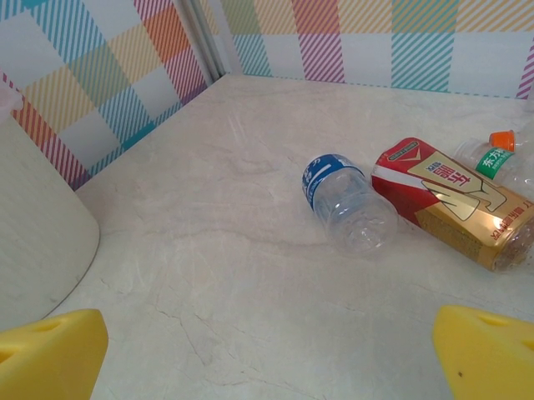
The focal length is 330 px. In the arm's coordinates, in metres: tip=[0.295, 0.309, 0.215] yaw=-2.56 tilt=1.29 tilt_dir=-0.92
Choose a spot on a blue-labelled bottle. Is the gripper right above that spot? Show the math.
Blue-labelled bottle: at (345, 201)
Where the gripper would land: below the picture
Gap right in the picture ≈ 0.041 m
Gap up in the picture ≈ 0.173 m
Picture right, in the arm's axes = (cos(yaw), sin(yaw)) = (cos(-2.56), sin(-2.56)) = (-0.836, -0.549)
Picture up, in the arm's axes = (-sin(yaw), cos(yaw)) = (0.549, -0.836)
Move = gap right * picture right + gap up * picture up = 0.041 * (-0.836, -0.549) + 0.173 * (0.549, -0.836) = (0.061, -0.167) m
Target = tip + move = (0.295, 0.309) + (0.061, -0.167) = (0.356, 0.142) m
Length of the move = sqrt(0.061^2 + (-0.167)^2) = 0.178 m
Lined up (within 0.02 m)? 0.178 >= 0.02, so no
